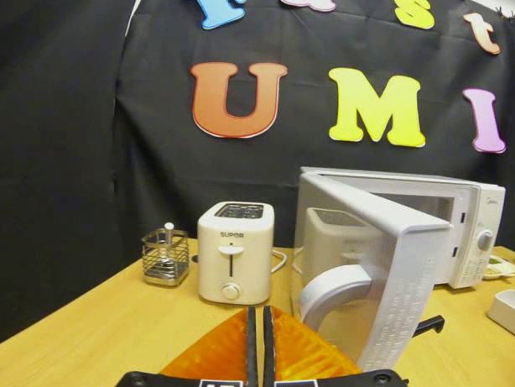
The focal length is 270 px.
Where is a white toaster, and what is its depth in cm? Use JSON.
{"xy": [236, 225], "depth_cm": 38.4}
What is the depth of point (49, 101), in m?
0.518
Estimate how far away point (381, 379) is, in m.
0.063
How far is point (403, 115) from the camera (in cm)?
77.4
